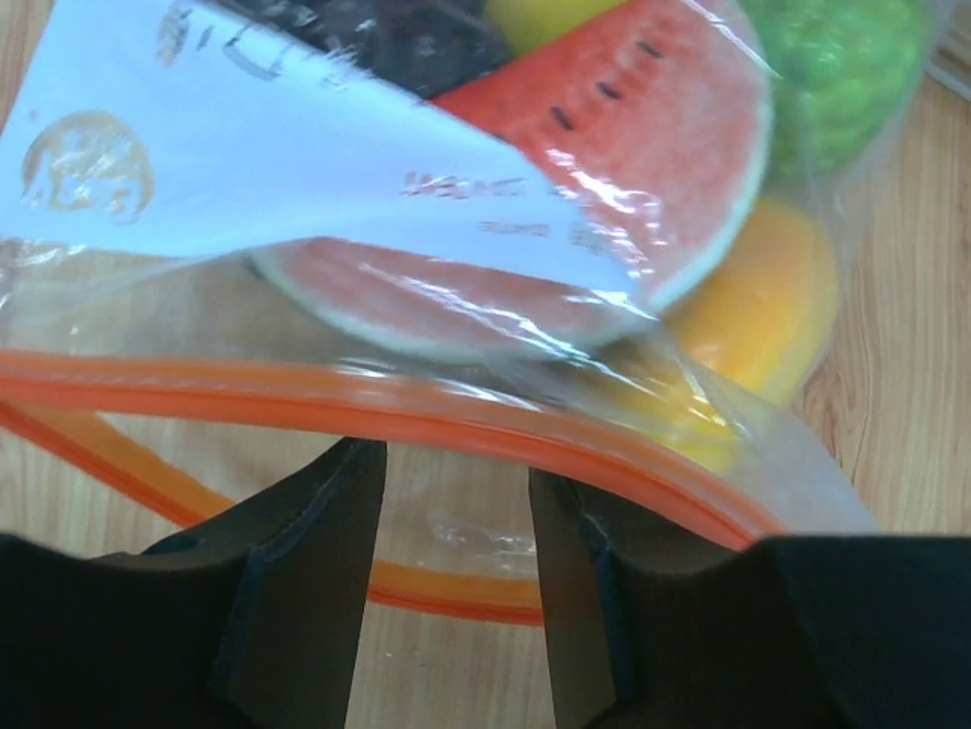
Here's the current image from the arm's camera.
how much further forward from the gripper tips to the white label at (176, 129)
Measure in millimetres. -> 25 millimetres
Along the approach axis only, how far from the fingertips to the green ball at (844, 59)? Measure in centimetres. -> 10.0 centimetres
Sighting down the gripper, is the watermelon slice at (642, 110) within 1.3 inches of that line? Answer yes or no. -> no
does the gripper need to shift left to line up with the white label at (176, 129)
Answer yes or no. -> yes
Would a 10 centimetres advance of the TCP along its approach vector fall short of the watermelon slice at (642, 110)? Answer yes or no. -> no
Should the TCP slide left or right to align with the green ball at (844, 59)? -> right
